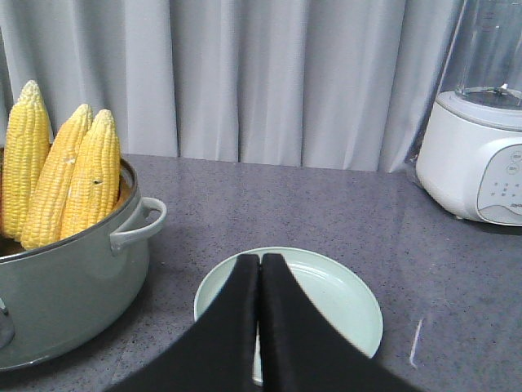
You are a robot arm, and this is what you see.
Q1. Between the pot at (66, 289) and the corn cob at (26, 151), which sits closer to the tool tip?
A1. The pot

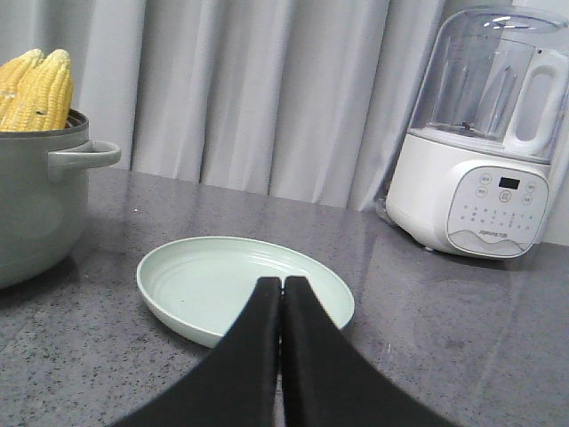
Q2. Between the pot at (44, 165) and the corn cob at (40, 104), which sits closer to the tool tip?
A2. The pot

